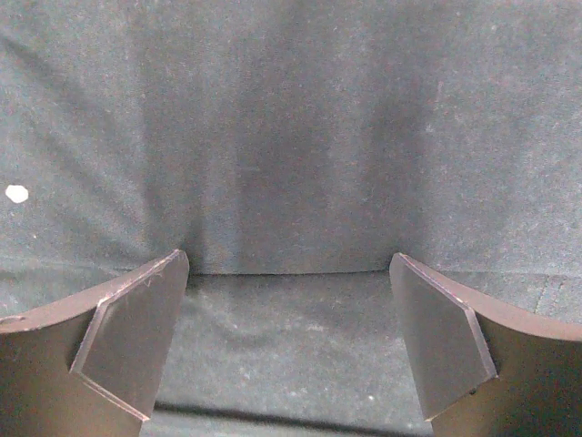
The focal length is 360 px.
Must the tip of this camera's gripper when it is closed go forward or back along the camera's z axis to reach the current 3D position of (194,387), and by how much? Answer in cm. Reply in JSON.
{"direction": "forward", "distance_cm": 1.9}

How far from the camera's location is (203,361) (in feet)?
0.54

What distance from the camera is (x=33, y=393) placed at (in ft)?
0.21

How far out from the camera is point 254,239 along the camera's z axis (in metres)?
0.15

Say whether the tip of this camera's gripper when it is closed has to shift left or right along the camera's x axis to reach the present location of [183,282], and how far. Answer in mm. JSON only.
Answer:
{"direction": "left", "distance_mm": 43}

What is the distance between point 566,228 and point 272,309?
0.13 meters

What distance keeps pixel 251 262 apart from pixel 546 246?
0.13 meters

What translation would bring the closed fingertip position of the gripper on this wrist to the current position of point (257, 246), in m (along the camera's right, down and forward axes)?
(-0.012, -0.006, 0.001)

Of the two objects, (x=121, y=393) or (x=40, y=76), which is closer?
(x=121, y=393)

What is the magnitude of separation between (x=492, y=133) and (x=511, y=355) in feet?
0.33

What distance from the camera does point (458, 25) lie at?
0.13 m

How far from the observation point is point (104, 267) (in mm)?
152

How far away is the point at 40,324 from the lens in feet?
0.23

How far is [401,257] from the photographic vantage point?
138 mm

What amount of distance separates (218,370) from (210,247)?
0.201 ft

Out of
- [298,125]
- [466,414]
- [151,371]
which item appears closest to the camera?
[466,414]

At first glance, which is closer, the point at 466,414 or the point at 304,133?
the point at 466,414

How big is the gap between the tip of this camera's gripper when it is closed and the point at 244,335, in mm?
42

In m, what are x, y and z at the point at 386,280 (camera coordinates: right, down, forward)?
(0.041, 0.027, 0.155)

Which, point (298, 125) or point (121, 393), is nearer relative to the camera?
point (121, 393)

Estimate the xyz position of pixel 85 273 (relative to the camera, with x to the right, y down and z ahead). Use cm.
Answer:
(-9.0, 2.4, 15.3)

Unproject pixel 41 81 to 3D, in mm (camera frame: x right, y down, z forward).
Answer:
(-94, -51, 132)

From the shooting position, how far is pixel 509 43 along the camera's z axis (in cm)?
13.0

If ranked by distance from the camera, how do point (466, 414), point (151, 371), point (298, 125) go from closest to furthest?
point (466, 414) < point (151, 371) < point (298, 125)

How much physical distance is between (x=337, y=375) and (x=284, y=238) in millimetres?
72

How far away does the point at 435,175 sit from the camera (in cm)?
14.3

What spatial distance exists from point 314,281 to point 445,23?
112 millimetres
